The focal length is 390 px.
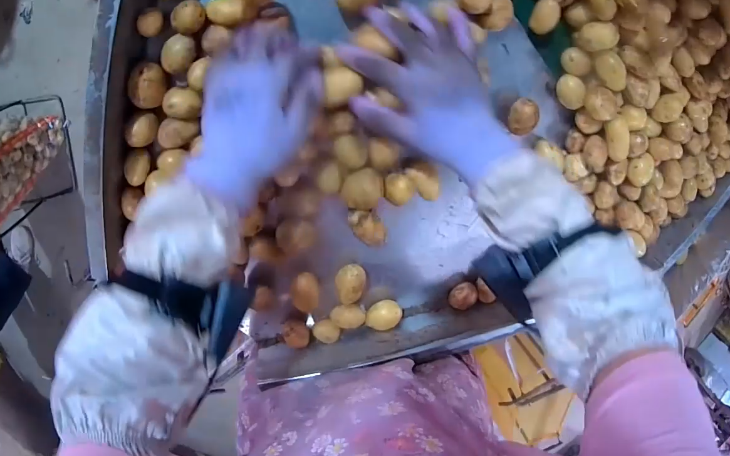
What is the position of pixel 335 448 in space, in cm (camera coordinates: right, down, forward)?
(-1.9, 14.5, 22.4)

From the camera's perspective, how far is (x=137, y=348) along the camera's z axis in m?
0.22

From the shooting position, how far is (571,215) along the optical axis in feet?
0.96

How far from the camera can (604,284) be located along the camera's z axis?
25.9 centimetres

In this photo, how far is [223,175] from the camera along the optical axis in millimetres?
288

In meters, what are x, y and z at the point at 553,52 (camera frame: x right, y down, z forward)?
(0.239, -0.222, 0.409)

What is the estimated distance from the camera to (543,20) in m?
0.36

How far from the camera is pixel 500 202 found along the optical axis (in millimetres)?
314

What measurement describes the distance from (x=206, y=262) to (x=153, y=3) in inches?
11.31

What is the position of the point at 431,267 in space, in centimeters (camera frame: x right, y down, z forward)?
(9.1, 5.4, 52.1)

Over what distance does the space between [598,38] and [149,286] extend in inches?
19.97

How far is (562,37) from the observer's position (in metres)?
0.40

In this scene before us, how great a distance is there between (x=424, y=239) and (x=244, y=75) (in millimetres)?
306

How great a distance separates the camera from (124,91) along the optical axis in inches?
12.53

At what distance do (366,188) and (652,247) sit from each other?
53.2 centimetres

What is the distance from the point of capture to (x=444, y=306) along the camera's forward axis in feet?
1.84
